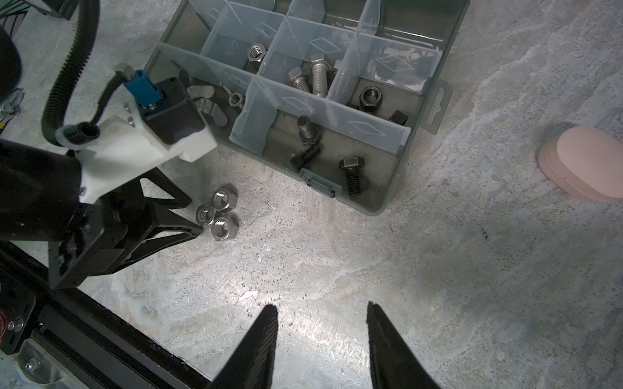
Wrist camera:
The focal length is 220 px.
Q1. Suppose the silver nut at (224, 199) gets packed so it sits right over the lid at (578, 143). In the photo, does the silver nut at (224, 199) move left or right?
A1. Right

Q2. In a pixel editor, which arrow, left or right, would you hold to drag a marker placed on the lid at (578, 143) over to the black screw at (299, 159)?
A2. Left

